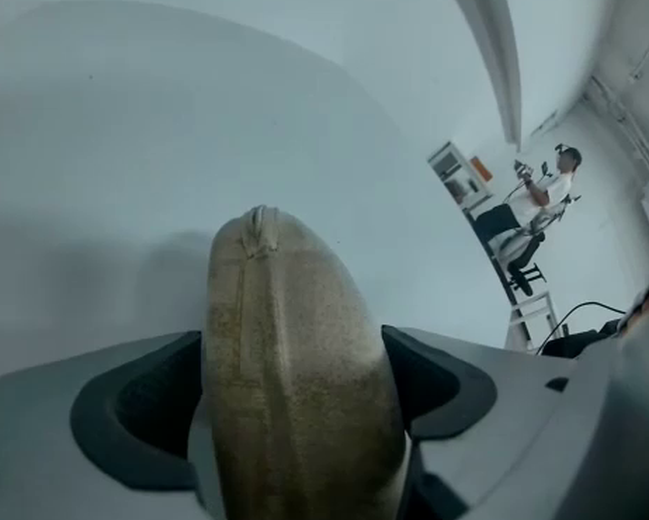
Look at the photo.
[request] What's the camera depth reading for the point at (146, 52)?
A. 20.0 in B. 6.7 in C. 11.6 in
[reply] B. 6.7 in
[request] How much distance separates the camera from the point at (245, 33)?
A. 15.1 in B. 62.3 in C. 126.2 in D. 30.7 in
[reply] A. 15.1 in
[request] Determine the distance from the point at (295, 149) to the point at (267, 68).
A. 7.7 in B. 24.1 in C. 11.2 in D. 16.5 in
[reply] C. 11.2 in
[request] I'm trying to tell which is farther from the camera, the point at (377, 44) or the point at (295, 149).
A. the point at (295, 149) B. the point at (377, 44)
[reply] B. the point at (377, 44)
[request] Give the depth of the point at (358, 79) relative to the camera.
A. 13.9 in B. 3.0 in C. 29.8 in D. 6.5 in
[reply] C. 29.8 in
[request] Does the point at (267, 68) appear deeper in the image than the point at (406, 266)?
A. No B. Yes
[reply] B. Yes
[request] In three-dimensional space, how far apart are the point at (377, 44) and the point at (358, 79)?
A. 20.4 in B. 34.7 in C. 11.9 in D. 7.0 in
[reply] D. 7.0 in
